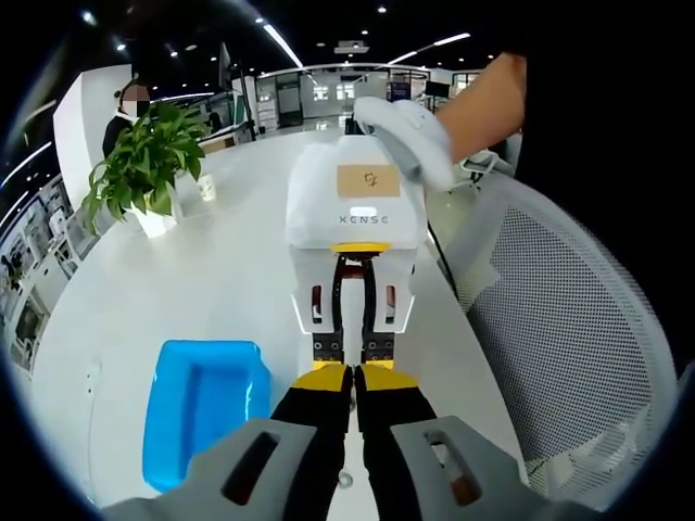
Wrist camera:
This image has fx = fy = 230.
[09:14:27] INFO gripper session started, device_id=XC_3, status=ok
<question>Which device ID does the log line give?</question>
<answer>XC_3</answer>
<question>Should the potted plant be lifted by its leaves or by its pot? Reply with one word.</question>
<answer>Pot</answer>
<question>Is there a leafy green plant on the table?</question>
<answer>Yes, a leafy green plant in a white pot stands on the table.</answer>
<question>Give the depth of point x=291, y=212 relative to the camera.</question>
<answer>Approximately 9.6 centimetres</answer>
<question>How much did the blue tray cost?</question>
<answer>Can't tell from the photo.</answer>
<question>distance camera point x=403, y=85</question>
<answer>Approximately 434.7 centimetres</answer>
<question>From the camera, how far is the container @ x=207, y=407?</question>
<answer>Approximately 17.0 centimetres</answer>
